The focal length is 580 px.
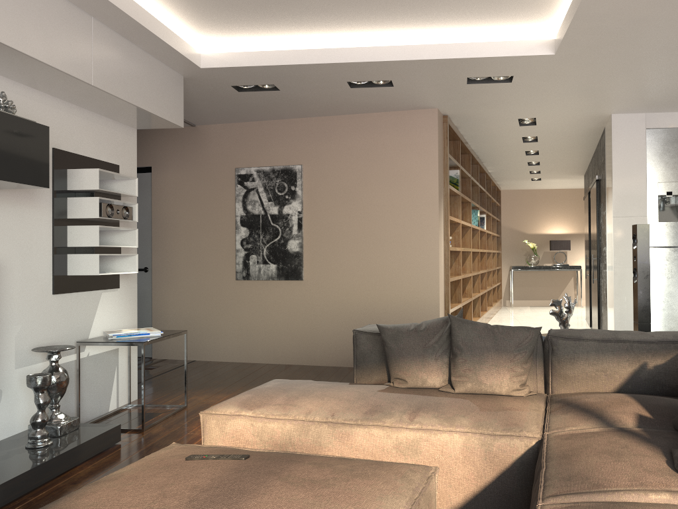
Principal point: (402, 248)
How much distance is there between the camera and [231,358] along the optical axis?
20.0ft

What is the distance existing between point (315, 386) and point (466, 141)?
472 centimetres

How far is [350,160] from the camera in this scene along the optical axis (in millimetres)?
5778

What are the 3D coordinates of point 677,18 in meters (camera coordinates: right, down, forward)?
(1.64, -1.38, 3.48)

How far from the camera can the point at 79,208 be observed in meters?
3.70

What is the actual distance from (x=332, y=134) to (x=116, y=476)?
4399 mm

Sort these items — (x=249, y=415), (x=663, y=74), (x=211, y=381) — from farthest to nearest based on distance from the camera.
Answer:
(x=211, y=381), (x=663, y=74), (x=249, y=415)

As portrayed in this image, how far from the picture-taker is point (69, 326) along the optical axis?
147 inches

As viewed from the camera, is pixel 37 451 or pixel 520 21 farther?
pixel 520 21

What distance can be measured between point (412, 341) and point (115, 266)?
94.8 inches

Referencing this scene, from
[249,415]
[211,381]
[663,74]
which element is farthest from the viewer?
[211,381]

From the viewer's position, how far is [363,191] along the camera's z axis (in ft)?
18.8

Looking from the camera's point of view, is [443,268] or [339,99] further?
[443,268]

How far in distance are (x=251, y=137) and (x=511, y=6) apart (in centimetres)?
327

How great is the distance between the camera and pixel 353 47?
4.22m

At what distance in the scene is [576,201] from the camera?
12.4 meters

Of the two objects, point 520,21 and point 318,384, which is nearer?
point 318,384

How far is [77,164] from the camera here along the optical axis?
3.82 metres

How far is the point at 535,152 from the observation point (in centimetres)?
821

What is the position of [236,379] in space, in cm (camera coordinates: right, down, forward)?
(-150, 117, 522)

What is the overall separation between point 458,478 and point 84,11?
3.20 metres

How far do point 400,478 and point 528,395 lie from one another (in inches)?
47.6

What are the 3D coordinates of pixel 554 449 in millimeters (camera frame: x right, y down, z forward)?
(541, 718, 2084)
